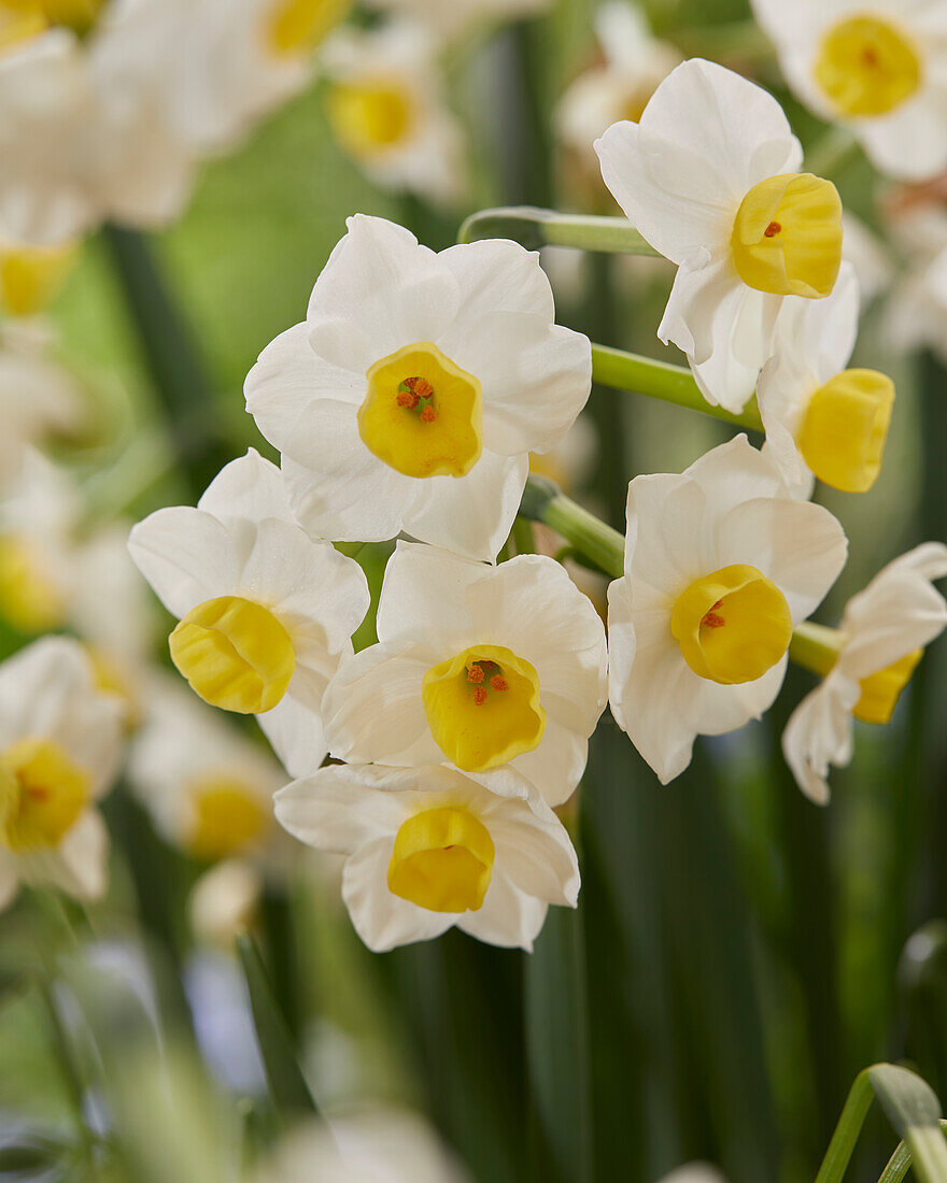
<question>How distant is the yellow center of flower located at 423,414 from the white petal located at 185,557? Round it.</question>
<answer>About 4 cm apart.</answer>
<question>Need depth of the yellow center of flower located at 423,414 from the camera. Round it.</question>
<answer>Its depth is about 19 cm.</answer>
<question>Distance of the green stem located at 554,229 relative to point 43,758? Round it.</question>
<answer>11 cm</answer>
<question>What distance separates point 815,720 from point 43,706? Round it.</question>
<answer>Somewhere around 12 cm.</answer>
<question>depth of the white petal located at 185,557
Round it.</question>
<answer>21 cm.</answer>
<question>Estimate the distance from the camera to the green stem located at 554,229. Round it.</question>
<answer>Looks like 21 cm.</answer>
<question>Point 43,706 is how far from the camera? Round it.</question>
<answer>It's roughly 26 cm from the lens.</answer>
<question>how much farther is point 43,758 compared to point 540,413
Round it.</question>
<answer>7 cm behind.</answer>
